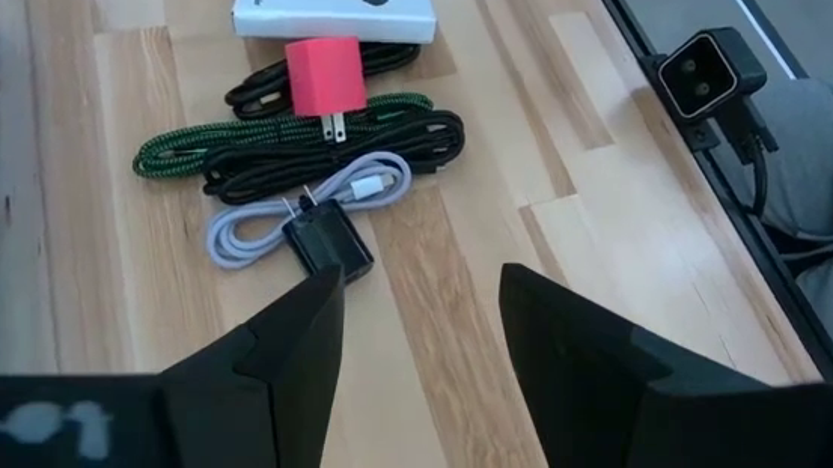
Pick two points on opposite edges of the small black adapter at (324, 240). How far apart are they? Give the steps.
Real span: about 3.1 cm
Endpoints: (299, 257), (352, 223)
Span in the image = sqrt((352 - 299)^2 + (257 - 223)^2) = 63 px
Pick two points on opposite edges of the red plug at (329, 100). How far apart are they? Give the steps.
Real span: about 5.5 cm
Endpoints: (321, 39), (335, 140)
Span in the image = sqrt((335 - 321)^2 + (140 - 39)^2) = 102 px
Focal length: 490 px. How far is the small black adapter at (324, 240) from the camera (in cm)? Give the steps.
Depth = focal length * real span / span in the image = 490 * 3.1 / 63 = 24.1 cm
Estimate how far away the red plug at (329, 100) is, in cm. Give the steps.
Depth = focal length * real span / span in the image = 490 * 5.5 / 102 = 26.4 cm
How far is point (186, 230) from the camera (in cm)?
26.0
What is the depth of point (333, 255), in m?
0.235
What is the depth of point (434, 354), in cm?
25.5
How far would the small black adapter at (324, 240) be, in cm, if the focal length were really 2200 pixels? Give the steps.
Depth = focal length * real span / span in the image = 2200 * 3.1 / 63 = 108.3 cm
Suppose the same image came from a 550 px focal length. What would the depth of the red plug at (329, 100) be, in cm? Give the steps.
Depth = focal length * real span / span in the image = 550 * 5.5 / 102 = 29.7 cm
